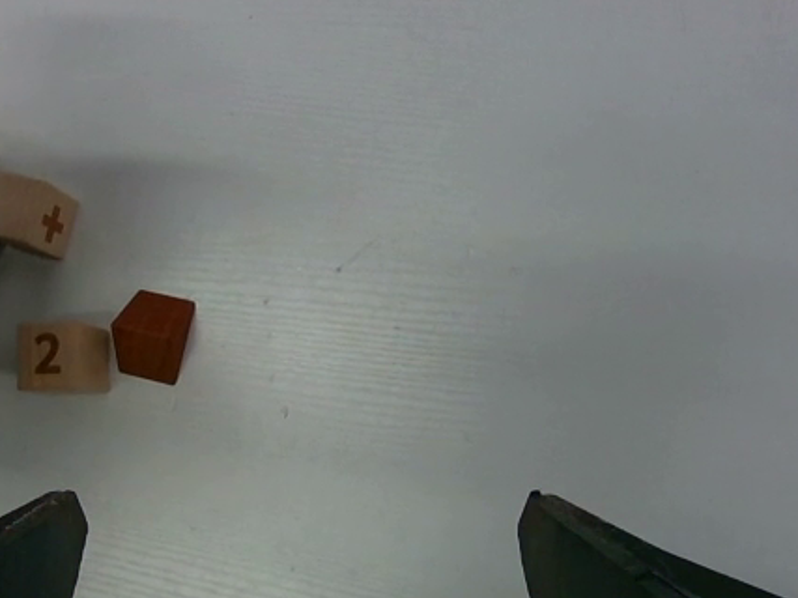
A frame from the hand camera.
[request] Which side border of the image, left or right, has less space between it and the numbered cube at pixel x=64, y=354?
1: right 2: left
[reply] 2: left
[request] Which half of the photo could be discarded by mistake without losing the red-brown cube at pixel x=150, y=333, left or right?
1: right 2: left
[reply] 1: right
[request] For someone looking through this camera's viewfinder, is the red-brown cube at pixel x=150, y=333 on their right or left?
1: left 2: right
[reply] 1: left
